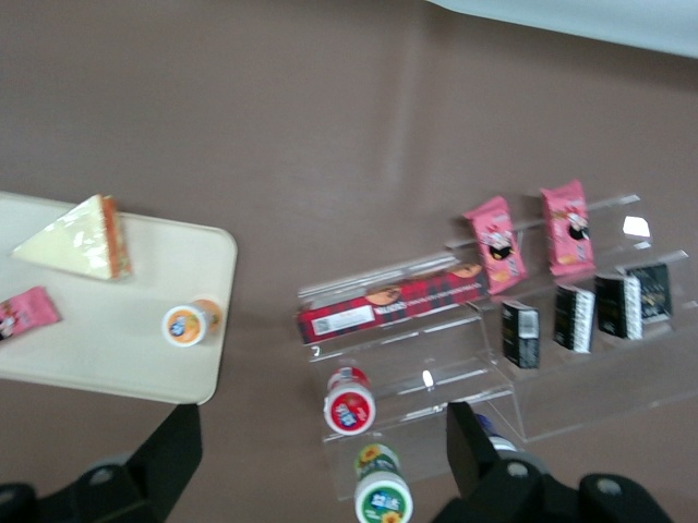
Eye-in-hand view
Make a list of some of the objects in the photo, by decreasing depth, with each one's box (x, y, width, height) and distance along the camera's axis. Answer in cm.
1. clear plastic organizer: [299, 195, 399, 304]; 62.6 cm
2. white tray: [0, 192, 237, 212]; 62.0 cm
3. pink snack packet: [0, 287, 60, 54]; 58.9 cm
4. wrapped triangular sandwich: [11, 194, 121, 86]; 58.3 cm
5. pink snack packet: [541, 180, 53, 96]; 56.5 cm
6. pink snack packet: [464, 196, 63, 98]; 56.0 cm
7. red plaid cookie box: [297, 264, 191, 80]; 51.6 cm
8. small black box: [622, 263, 50, 61]; 51.4 cm
9. small black box: [595, 273, 47, 67]; 49.6 cm
10. small black box: [553, 285, 41, 68]; 49.3 cm
11. small black box: [502, 301, 38, 67]; 48.8 cm

